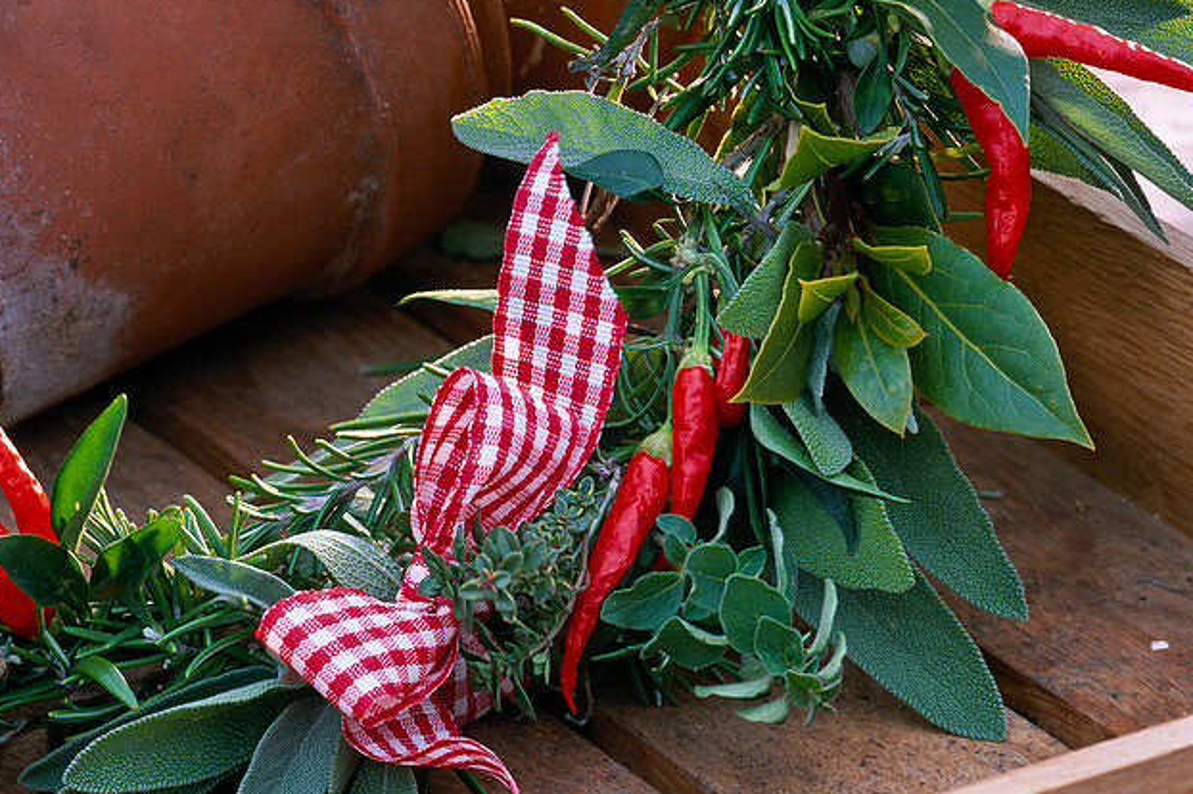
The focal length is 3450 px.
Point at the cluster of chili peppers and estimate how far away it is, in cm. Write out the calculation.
Location: (658, 486)
Opposite edges: (564, 700), (743, 338)
Apparent span = √((743 − 564)² + (700 − 338)²) = 404 px
Actual span ≈ 7.6 cm
Distance from the camera = focal length × actual span / apparent span = 3450 × 7.6 / 404 = 64.9 cm
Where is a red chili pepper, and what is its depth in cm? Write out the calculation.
Location: (618, 545)
Opposite edges: (562, 700), (666, 428)
Apparent span = √((666 − 562)² + (700 − 428)²) = 291 px
Actual span ≈ 5.4 cm
Distance from the camera = focal length × actual span / apparent span = 3450 × 5.4 / 291 = 64.0 cm
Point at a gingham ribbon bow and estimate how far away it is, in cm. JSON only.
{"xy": [472, 491], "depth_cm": 64.3}
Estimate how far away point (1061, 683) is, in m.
0.680
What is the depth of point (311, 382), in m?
0.782
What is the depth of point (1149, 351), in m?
0.718
